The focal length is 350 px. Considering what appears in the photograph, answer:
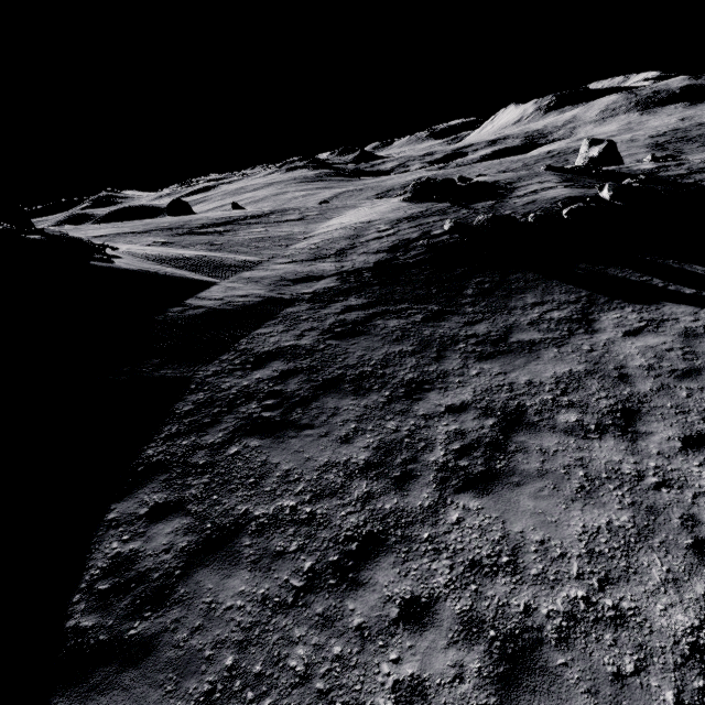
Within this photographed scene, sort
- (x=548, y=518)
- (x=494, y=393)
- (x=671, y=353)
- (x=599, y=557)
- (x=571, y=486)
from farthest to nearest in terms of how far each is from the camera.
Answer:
1. (x=671, y=353)
2. (x=494, y=393)
3. (x=571, y=486)
4. (x=548, y=518)
5. (x=599, y=557)

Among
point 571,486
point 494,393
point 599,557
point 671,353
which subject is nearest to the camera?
point 599,557

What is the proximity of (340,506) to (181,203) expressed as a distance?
45.0 m

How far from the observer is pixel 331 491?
19.7 ft

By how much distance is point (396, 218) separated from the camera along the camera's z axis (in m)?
20.3

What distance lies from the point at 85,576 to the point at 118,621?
3.05 ft

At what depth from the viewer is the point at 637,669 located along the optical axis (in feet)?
12.5

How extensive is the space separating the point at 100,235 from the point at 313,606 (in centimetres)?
2850

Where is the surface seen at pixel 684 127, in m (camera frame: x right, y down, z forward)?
(70.02, -47.49, 74.31)

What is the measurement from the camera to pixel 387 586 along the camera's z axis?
186 inches

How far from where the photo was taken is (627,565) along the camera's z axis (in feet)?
15.4

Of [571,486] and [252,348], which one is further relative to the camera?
[252,348]

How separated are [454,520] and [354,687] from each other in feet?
8.15

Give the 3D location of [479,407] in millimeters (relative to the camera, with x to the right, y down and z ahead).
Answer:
(2773, 1189, 7684)

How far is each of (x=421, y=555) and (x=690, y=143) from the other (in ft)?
288

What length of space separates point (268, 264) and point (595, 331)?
13664 millimetres

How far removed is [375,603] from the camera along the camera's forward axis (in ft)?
15.0

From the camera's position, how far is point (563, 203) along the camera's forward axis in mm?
15883

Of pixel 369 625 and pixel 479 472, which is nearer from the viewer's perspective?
pixel 369 625

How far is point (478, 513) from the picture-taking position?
5.53 meters

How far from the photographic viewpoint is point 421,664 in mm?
3996

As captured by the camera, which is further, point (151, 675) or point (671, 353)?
point (671, 353)

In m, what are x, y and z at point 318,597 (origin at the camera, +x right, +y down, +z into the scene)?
(-0.44, 3.21, 4.62)
